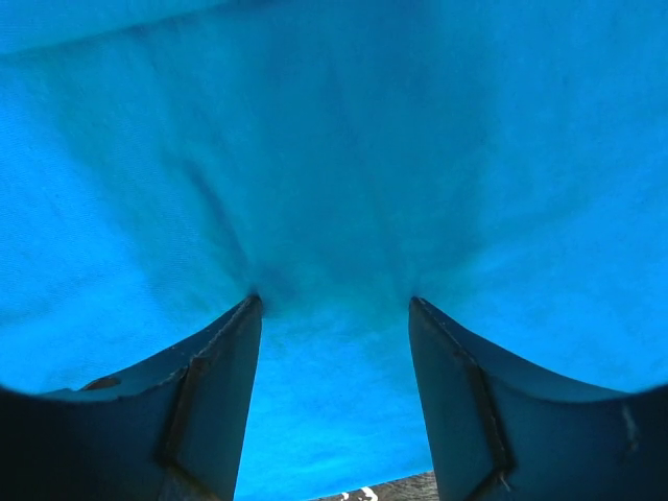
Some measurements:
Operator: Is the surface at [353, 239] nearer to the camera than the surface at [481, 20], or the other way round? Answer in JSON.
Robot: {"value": "surface at [481, 20]"}
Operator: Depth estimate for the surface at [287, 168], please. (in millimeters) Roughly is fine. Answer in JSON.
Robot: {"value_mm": 125}
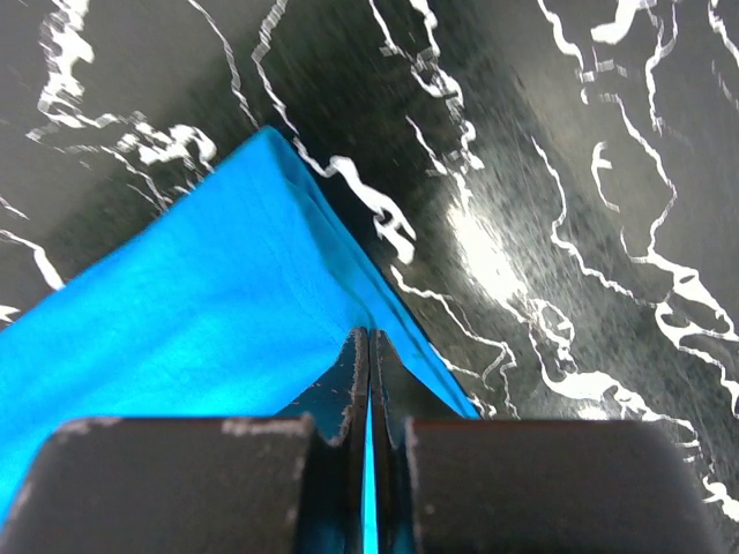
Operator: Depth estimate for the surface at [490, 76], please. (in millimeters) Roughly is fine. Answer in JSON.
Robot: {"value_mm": 167}
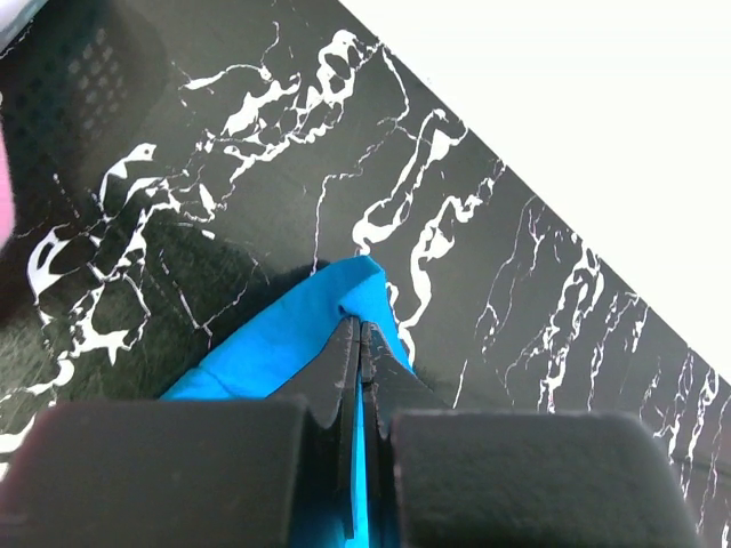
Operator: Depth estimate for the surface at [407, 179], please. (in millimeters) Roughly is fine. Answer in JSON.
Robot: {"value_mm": 264}
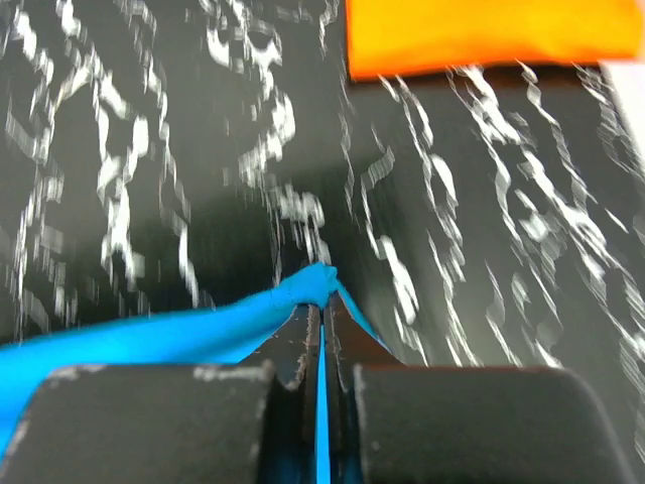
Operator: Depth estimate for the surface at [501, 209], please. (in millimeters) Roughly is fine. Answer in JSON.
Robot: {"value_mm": 291}
